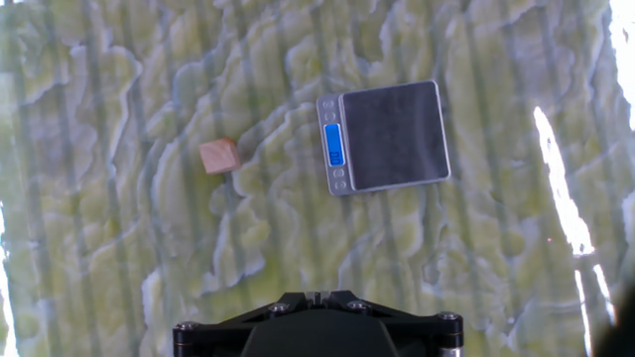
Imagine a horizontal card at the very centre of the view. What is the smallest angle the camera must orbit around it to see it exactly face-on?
About 2°.

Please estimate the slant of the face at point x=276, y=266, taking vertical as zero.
About 90°.

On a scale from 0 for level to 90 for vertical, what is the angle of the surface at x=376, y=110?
About 2°.

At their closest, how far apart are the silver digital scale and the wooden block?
About 8.6 centimeters.

